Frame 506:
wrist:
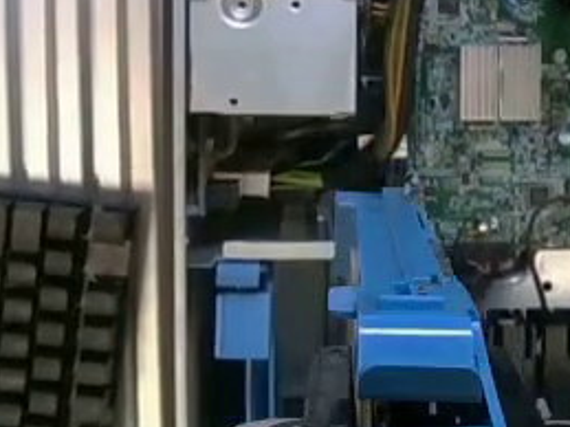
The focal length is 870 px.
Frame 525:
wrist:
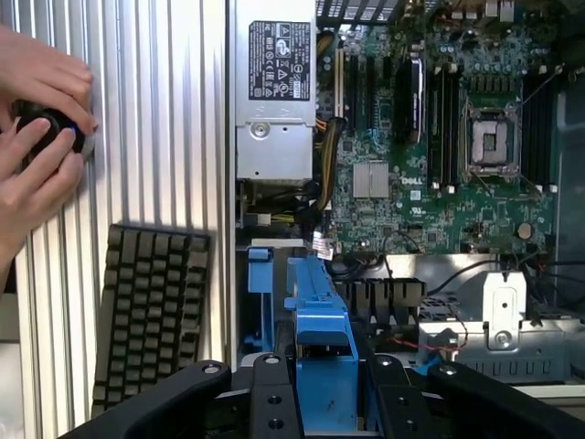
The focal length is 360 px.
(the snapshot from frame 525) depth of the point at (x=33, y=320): 18.3 inches
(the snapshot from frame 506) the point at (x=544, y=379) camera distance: 16.5 inches
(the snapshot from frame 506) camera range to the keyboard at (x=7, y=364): 19.4 inches
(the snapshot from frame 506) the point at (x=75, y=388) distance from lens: 19.4 inches
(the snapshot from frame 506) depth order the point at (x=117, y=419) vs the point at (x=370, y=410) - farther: The point at (x=117, y=419)
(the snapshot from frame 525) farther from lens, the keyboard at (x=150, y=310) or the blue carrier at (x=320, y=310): The keyboard
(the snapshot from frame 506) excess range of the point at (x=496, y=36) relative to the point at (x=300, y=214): 3.0 inches
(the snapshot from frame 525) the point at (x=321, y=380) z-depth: 4.4 inches
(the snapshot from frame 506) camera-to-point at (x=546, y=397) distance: 16.4 inches
